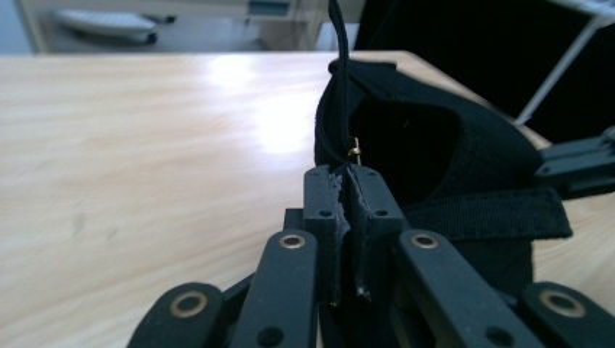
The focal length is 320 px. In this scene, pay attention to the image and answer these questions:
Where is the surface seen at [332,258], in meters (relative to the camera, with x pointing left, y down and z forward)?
(-0.006, 0.022, 0.081)

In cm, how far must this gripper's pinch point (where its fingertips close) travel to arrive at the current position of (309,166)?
22.8

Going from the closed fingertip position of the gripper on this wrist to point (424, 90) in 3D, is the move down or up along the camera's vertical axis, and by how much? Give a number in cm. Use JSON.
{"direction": "up", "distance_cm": 5.5}

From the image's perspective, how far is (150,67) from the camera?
1.369ft

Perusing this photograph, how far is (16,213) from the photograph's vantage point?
0.227 metres

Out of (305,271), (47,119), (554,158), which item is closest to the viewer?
(305,271)

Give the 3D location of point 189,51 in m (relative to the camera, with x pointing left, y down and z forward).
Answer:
(0.628, -0.652, 1.662)

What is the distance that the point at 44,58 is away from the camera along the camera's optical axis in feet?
1.240

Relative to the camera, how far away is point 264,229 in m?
0.266

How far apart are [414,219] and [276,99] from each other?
1.088ft

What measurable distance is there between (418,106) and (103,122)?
30.7cm

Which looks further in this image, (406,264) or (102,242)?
(102,242)

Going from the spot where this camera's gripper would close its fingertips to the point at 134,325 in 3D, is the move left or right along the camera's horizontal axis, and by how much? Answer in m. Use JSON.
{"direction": "left", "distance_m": 0.116}

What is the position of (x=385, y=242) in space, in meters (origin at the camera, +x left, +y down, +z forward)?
(-0.020, 0.017, 0.080)

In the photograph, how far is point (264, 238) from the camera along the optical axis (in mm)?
260

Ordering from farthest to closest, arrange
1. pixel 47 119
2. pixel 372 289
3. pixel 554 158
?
pixel 47 119 > pixel 554 158 > pixel 372 289

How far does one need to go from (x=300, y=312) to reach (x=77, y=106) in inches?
14.83

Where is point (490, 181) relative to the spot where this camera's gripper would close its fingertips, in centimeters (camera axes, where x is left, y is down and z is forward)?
(-7.5, -0.4, 3.0)

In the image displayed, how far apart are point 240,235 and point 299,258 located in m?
0.201

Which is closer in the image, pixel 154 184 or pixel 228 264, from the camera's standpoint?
pixel 228 264

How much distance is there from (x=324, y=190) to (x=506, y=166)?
0.101 meters

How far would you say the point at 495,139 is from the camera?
14.5 cm

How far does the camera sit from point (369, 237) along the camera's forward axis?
8.0cm

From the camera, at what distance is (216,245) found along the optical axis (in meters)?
0.245

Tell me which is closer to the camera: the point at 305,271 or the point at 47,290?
the point at 305,271

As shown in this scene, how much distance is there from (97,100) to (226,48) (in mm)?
1613

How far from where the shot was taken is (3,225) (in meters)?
0.219
